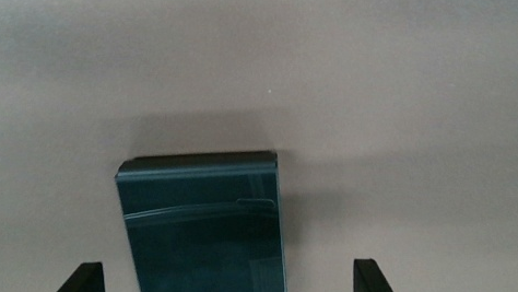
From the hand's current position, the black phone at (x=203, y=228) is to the left.
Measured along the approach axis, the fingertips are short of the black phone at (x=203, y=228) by 2 cm.
